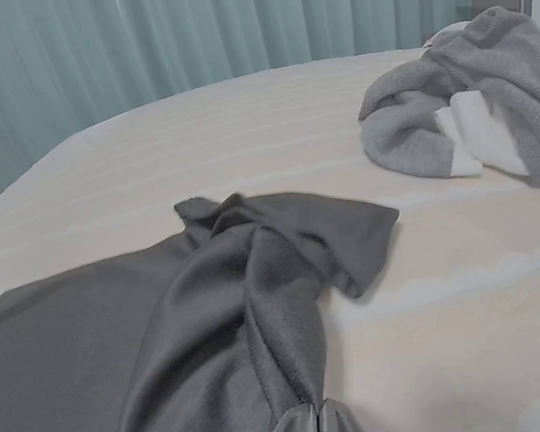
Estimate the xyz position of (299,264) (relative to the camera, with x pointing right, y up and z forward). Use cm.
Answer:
(1.3, -2.2, 12.8)

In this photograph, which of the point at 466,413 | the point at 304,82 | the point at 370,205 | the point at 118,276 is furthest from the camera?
the point at 304,82

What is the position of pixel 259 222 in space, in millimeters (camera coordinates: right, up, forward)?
(-5, -3, 142)

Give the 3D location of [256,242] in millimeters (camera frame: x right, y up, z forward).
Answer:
(-6, -12, 131)

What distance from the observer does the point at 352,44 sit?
1.187 meters

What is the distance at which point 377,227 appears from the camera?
0.459 feet

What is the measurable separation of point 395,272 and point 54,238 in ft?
1.171

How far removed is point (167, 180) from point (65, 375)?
22.8 cm

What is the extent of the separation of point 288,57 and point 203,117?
910 millimetres

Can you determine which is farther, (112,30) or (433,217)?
(112,30)

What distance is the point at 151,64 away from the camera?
1282 millimetres

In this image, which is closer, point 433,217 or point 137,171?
point 433,217

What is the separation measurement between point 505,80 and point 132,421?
32.8cm

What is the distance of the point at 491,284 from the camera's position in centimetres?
11.3

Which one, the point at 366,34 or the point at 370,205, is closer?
the point at 370,205

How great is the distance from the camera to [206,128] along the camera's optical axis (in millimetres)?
461

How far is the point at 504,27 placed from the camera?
7.79 inches

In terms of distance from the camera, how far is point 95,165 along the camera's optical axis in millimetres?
504

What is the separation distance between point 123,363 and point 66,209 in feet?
1.062

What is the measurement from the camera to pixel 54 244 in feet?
0.924

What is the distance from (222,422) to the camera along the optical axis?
0.298ft

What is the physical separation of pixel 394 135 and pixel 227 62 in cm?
126.7

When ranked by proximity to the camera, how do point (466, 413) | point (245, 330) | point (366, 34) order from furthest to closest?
point (366, 34), point (245, 330), point (466, 413)
